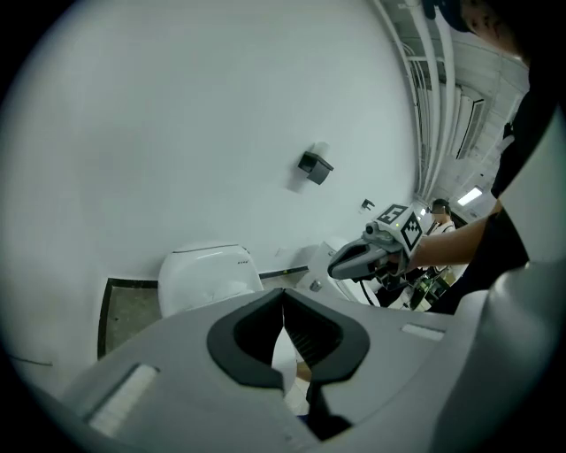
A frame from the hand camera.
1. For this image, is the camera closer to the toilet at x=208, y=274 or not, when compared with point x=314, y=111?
yes
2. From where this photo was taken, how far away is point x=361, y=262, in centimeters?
20.8 centimeters
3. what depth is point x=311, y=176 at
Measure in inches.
28.3 inches
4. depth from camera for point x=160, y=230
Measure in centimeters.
53.6 centimeters
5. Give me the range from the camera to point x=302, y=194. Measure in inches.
35.1 inches
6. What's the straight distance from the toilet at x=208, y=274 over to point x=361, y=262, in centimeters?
50.0 centimeters
